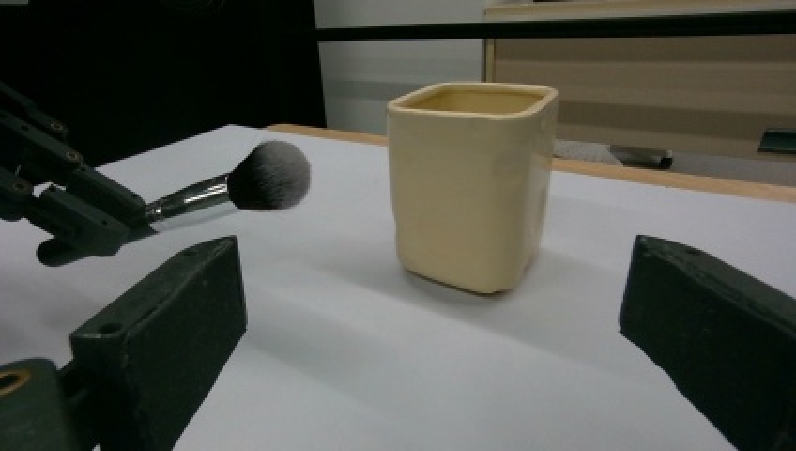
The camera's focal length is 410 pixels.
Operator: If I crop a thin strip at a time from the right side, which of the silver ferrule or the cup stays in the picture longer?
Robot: the silver ferrule
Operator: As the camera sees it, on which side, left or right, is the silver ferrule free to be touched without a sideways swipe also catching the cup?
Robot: left
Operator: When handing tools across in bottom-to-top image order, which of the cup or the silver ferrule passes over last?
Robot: the cup
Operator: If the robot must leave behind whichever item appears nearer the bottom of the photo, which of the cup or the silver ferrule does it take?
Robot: the cup
